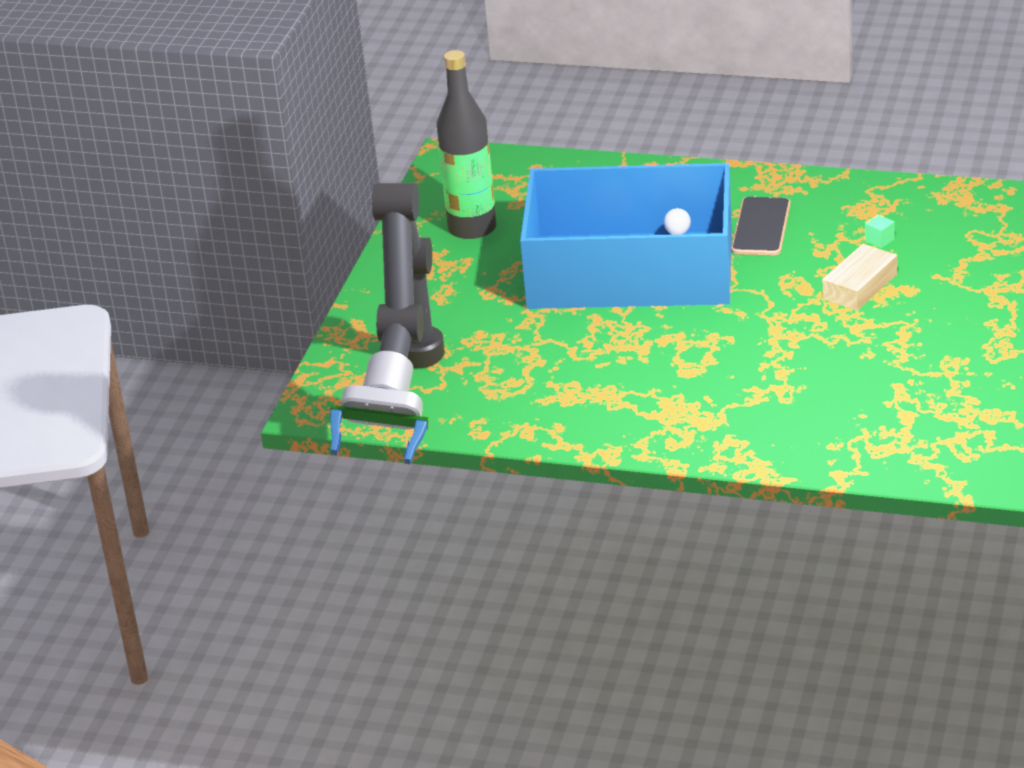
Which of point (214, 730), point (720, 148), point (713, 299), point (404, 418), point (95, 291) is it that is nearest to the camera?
point (404, 418)

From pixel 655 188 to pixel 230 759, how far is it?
1.094 meters

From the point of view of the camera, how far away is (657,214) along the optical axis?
4.177 m

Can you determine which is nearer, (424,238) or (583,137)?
(424,238)

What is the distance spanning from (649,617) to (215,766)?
0.739m

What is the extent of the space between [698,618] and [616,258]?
2.347 ft

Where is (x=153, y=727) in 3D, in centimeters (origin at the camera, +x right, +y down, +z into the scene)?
(-56.3, 53.9, 431.1)

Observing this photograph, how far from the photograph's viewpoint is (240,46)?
469.8 centimetres

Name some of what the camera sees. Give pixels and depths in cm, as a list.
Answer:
- phone (761,226): 417.8 cm
- cube (879,231): 410.4 cm

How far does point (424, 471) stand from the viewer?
4.792m

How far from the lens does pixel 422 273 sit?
12.720 ft

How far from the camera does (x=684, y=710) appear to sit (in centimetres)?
424.5

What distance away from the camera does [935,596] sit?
14.487 feet

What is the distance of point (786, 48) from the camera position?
575.0 centimetres

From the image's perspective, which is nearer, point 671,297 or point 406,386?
point 406,386

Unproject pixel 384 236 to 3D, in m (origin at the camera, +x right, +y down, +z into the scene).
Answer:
(-0.175, -0.202, 3.765)

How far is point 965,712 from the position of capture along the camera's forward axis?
13.754 ft

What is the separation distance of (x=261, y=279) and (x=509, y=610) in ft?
2.819
